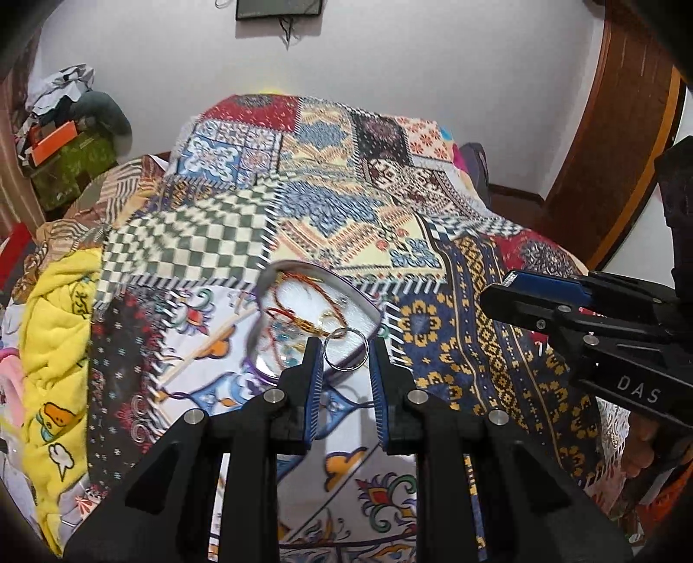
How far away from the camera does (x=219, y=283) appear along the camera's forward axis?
0.218 m

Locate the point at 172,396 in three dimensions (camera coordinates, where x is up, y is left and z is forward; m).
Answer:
(-0.087, 0.130, 0.152)

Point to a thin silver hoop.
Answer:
(347, 349)

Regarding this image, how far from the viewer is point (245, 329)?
0.656ft

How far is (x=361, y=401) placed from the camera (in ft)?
0.582

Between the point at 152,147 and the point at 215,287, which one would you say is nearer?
the point at 215,287

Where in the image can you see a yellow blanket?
[61,321]

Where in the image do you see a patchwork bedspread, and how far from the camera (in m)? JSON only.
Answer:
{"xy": [347, 208], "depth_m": 0.284}

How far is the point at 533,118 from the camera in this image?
48.45 inches

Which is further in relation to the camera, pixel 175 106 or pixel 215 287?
pixel 175 106

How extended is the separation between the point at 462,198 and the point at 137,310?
2.011 ft

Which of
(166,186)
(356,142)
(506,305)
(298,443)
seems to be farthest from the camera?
(356,142)

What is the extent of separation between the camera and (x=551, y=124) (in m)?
1.251

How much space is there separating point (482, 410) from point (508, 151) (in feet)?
6.290

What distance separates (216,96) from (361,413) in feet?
4.942

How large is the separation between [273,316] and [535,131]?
6.813ft

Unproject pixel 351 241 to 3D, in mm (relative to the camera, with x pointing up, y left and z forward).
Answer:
(36, -3, 255)

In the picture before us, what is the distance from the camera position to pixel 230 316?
0.205 meters

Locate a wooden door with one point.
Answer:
(620, 143)

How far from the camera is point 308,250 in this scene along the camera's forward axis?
0.248 m

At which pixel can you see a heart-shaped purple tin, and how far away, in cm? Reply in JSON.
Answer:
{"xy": [295, 263], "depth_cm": 21.4}

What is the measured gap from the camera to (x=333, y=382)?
0.609 ft
